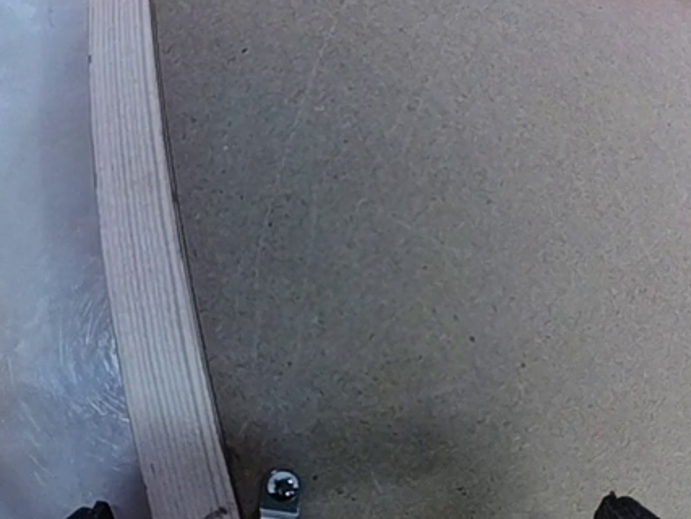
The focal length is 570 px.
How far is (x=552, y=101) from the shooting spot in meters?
0.165

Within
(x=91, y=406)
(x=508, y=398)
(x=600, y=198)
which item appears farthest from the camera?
(x=600, y=198)

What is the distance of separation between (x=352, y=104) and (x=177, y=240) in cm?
6.0

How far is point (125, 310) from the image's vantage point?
10.7 cm

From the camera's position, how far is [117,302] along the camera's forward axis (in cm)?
10.7

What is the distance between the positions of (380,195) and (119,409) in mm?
78

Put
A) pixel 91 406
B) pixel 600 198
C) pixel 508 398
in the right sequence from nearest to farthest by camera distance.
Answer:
pixel 91 406 < pixel 508 398 < pixel 600 198

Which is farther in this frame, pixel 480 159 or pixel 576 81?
pixel 576 81

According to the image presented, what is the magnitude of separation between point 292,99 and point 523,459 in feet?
0.346

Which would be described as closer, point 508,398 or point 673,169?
point 508,398

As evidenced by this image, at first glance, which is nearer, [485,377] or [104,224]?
[104,224]

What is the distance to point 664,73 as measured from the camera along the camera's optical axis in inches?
7.42

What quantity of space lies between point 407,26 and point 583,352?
104 millimetres

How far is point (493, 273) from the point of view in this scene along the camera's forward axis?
14.1cm

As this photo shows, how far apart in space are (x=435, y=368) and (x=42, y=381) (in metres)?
0.087

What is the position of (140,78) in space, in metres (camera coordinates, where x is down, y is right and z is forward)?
(-0.042, -0.048, 0.123)

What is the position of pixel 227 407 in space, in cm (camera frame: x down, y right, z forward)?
(3.1, -2.4, 11.4)

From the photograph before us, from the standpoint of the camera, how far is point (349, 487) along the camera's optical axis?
0.115 m

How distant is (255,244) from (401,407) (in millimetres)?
49

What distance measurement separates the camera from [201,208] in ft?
0.415

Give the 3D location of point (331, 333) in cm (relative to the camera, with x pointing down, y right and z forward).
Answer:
(1.6, -0.3, 12.5)

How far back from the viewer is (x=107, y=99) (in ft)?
0.390

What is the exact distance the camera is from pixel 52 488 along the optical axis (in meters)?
0.101
